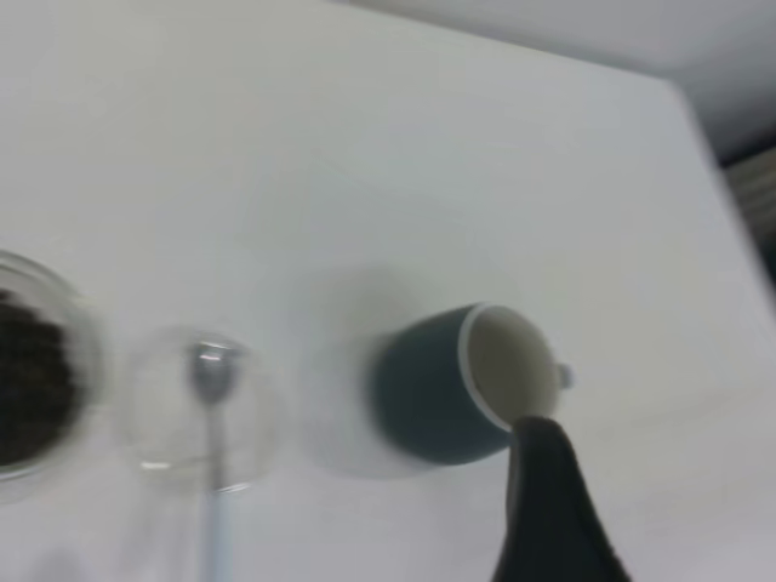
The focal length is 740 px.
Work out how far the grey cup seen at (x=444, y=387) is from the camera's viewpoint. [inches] 16 in.
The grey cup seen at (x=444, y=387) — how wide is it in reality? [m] 0.12 m.
